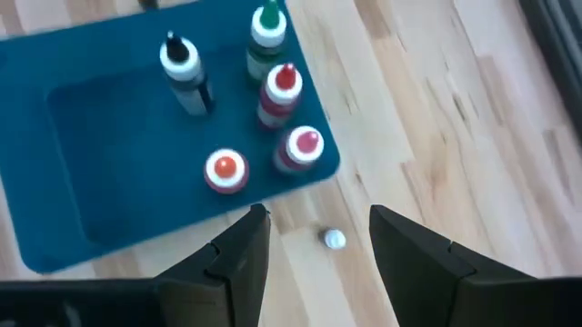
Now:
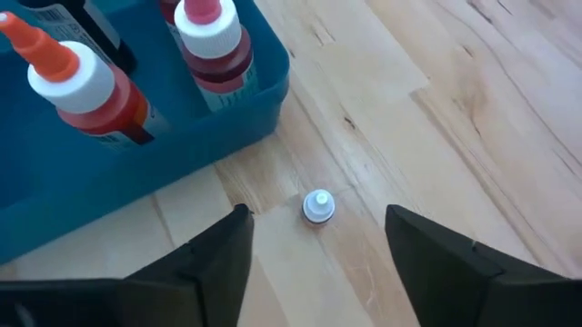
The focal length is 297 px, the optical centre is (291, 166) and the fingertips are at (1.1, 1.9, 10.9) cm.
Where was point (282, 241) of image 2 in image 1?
[305, 253]
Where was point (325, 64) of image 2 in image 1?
[350, 129]
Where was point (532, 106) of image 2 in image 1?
[471, 189]
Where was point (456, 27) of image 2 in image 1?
[442, 120]
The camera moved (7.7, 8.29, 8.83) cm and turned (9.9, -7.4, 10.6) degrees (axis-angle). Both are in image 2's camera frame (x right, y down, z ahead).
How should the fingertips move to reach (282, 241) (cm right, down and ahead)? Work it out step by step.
In image 1: (305, 253)
Lens distortion: small
With the camera's turn undone = (305, 253) rotated by (-9.9, 7.4, -10.6) degrees = (368, 306)
Shift in x = 368 - 282 = 86 px
Pixels from centre = 368 - 291 = 77 px
Depth = (focal length · move right - pixels from centre · move ahead) / shift = (297 · 7.7 - 77 · 8.83) / 86 = (2286.9 - 679.91) / 86 = 1606.99 / 86 = 18.7 cm
Right of the camera = (x - centre x) · depth / focal length = (282 - 291) · 18.7 / 297 = -0.6 cm
Down from the camera = (y - centre y) · depth / focal length = (241 - 166) · 18.7 / 297 = 4.7 cm
From the fingertips = (right, down, depth) - fingertips = (-0.6, 4.7, 18.7) - (1.1, 1.9, 10.9) = (-1.7, 2.8, 7.8) cm
Between the fingers? no
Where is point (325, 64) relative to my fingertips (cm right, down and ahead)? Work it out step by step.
In image 1: (350, 129)
Lens distortion: small
With the camera's turn undone = (350, 129) rotated by (-9.9, 7.4, -10.6) degrees = (387, 166)
Shift in y = 166 - 64 = 102 px
Pixels from centre = 166 - 166 = 0 px
Depth = (focal length · move down - pixels from centre · move ahead) / shift = (297 · 8.29 - 0 · 8.83) / 102 = (2462.13 - 0) / 102 = 2462.13 / 102 = 24.1 cm
Right of the camera = (x - centre x) · depth / focal length = (325 - 291) · 24.1 / 297 = 2.8 cm
Down from the camera = (y - centre y) · depth / focal length = (64 - 166) · 24.1 / 297 = -8.3 cm
From the fingertips = (right, down, depth) - fingertips = (2.8, -8.3, 24.1) - (1.1, 1.9, 10.9) = (1.7, -10.2, 13.2) cm
Between the fingers? no
